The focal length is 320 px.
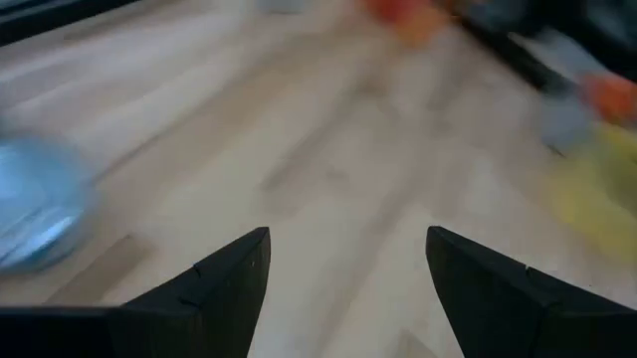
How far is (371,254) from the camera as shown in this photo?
0.989 ft

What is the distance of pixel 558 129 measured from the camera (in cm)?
54.4

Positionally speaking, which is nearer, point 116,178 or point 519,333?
point 519,333

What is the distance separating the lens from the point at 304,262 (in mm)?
272

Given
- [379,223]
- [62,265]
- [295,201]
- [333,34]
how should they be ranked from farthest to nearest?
[333,34]
[379,223]
[295,201]
[62,265]

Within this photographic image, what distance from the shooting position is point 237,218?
266mm

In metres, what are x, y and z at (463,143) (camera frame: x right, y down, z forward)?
(0.194, -0.053, 0.438)

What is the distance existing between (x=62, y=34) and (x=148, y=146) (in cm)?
13.1

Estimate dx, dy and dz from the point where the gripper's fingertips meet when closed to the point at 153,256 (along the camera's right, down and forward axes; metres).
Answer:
(-0.130, 0.034, 0.119)

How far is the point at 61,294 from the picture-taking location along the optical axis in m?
0.199

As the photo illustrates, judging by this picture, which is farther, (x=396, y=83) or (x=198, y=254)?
(x=396, y=83)

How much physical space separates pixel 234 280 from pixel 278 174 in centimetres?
23.0

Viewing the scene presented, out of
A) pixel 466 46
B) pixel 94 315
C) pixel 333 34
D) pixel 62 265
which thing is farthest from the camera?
pixel 466 46

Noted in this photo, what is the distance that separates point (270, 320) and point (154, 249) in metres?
0.099

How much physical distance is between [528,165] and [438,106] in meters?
0.167

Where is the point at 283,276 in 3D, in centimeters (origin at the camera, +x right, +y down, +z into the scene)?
(-3.1, 7.6, 26.0)

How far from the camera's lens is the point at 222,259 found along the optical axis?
3.10 inches

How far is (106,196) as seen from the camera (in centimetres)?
23.4

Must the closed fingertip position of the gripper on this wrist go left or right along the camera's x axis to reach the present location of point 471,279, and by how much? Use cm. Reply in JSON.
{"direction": "right", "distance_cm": 2.7}

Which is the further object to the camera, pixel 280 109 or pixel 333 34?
pixel 333 34

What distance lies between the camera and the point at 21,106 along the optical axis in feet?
0.781

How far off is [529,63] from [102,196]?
706 millimetres

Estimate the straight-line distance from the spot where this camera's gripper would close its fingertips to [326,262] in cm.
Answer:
17.8

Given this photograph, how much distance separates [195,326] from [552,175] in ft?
1.898

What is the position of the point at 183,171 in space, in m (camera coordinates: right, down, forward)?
(-0.114, -0.009, 0.266)

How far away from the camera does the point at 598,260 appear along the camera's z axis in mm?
438

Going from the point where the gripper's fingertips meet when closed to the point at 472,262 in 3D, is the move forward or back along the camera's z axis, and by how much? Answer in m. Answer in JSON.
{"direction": "back", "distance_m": 0.031}
